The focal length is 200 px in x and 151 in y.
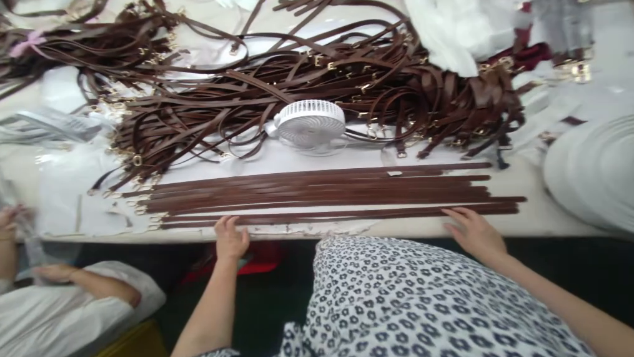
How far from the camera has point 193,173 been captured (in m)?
0.649

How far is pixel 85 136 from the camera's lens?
1.796 ft

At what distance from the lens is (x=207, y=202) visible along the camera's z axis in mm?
621

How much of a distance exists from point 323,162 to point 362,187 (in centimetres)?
15.2

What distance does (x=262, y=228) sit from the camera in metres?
0.602

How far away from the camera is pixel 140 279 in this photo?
771mm

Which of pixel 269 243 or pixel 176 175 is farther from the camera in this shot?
pixel 269 243

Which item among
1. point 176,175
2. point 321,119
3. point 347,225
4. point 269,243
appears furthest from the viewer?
point 269,243

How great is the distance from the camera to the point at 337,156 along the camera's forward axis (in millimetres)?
616

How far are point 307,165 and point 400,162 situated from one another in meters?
0.274

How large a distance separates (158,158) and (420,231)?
886mm

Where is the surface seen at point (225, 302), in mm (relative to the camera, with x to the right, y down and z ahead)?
(-176, 314, 377)

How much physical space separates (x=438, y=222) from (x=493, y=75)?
52.3cm

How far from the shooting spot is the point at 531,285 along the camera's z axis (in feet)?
1.231

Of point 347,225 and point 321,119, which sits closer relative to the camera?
point 321,119

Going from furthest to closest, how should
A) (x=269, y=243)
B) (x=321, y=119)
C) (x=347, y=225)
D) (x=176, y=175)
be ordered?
(x=269, y=243)
(x=176, y=175)
(x=347, y=225)
(x=321, y=119)

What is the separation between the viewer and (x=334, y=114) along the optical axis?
0.429 metres

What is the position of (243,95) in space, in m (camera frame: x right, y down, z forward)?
(-0.225, -0.338, 0.565)

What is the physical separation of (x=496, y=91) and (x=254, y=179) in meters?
0.708

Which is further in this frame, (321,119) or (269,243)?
(269,243)

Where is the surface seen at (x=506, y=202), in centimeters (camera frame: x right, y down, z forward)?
(51.0, 8.3, 60.0)

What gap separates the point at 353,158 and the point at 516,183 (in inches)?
17.13

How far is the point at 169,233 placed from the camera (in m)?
0.625
